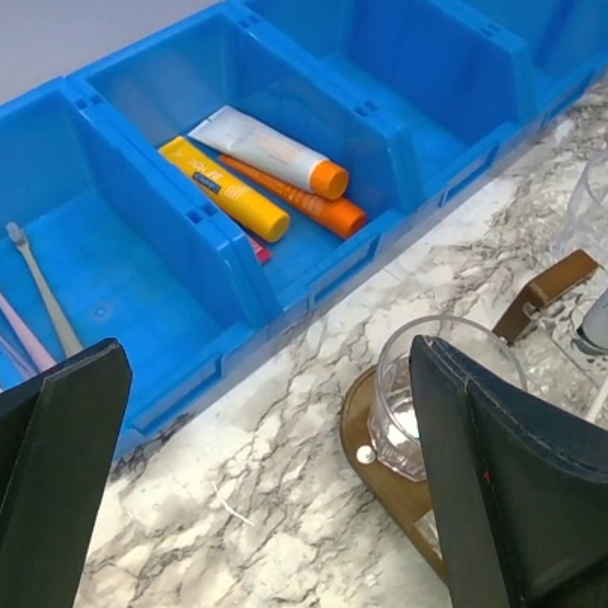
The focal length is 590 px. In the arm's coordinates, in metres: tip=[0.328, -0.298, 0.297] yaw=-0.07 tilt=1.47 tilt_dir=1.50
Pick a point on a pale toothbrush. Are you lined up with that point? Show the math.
Pale toothbrush: at (68, 337)
Spot straight below the gripper: (263, 547)
Error right in the image: about -0.148 m
Error up in the image: about 0.141 m
Image right, in the arm's axes = (cos(yaw), sin(yaw)) = (cos(-0.07), sin(-0.07)) = (0.998, -0.070)
Image up, in the arm's axes = (-sin(yaw), cos(yaw)) = (0.070, 0.998)
Move = error right * image right + error up * image up = -0.148 * (0.998, -0.070) + 0.141 * (0.070, 0.998) = (-0.138, 0.151) m
New position = tip + move = (0.328, -0.298) + (-0.138, 0.151) = (0.190, -0.147) m
Distance to move = sqrt((-0.138)^2 + 0.151^2) = 0.205 m
Lined up (within 0.02 m)? 0.205 >= 0.02, so no
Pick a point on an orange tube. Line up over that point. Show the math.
Orange tube: at (340, 216)
Spot straight below the gripper: (263, 547)
Error right in the image: about 0.056 m
Error up in the image: about 0.245 m
Image right, in the arm's axes = (cos(yaw), sin(yaw)) = (cos(-0.07), sin(-0.07)) = (0.998, -0.070)
Image up, in the arm's axes = (-sin(yaw), cos(yaw)) = (0.070, 0.998)
Move = error right * image right + error up * image up = 0.056 * (0.998, -0.070) + 0.245 * (0.070, 0.998) = (0.073, 0.241) m
New position = tip + move = (0.328, -0.298) + (0.073, 0.241) = (0.401, -0.057) m
Distance to move = sqrt(0.073^2 + 0.241^2) = 0.252 m
Lined up before the move (within 0.02 m)? 0.252 >= 0.02, so no
